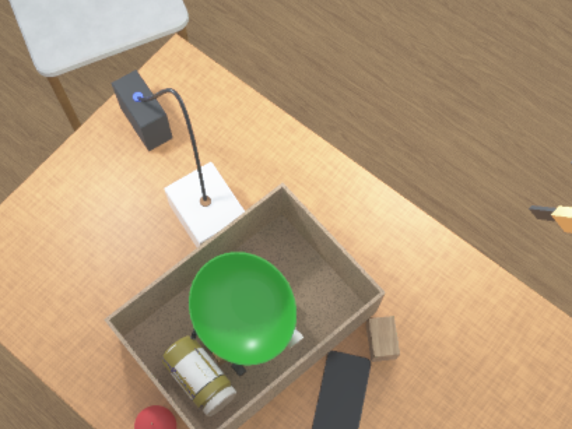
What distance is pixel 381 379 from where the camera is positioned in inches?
49.36

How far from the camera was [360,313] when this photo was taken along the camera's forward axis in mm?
1176

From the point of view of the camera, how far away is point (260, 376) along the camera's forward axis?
1249 mm

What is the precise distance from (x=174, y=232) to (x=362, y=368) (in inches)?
16.76

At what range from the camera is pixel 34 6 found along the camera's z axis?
80.59 inches

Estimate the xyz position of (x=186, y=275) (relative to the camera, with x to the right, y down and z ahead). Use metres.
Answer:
(-0.173, 0.108, 1.265)

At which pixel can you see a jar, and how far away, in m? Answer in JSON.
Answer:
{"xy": [199, 375], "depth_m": 1.180}

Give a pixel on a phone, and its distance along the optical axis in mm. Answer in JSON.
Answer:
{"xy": [340, 400], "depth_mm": 1230}

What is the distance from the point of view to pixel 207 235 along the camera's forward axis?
1271 mm

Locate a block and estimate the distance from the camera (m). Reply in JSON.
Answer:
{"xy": [382, 338], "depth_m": 1.239}

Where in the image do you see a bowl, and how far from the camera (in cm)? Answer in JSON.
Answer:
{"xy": [242, 308], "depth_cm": 121.4}

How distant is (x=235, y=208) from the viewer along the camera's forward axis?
1292mm

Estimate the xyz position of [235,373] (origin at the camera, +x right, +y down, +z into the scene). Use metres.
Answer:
(-0.088, 0.277, 1.250)

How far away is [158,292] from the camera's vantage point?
1.230 metres

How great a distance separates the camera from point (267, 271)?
3.865ft
